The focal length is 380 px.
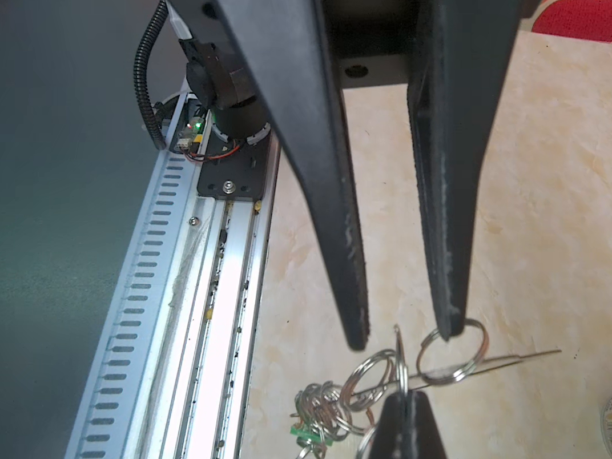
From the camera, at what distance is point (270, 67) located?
0.235ft

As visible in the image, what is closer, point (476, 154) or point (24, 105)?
point (476, 154)

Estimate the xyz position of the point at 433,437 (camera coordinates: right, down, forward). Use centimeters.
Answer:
(2.6, 3.9, 7.6)

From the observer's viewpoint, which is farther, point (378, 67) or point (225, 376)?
point (225, 376)

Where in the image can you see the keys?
(319, 414)

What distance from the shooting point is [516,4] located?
0.203 ft

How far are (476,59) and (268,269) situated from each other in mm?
384

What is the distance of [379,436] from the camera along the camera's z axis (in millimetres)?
79

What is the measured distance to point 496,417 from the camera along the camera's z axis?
0.363m

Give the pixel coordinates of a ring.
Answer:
(479, 356)

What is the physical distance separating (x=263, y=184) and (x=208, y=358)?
0.181 metres

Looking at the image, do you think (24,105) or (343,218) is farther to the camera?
(24,105)

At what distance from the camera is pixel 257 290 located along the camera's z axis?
43.2 cm

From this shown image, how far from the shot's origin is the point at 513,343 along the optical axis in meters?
0.388

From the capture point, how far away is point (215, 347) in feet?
1.353

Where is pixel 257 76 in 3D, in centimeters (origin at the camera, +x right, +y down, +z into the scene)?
(-0.8, -2.6, 7.3)

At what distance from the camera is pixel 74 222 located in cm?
47.0

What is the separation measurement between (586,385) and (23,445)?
0.515 meters
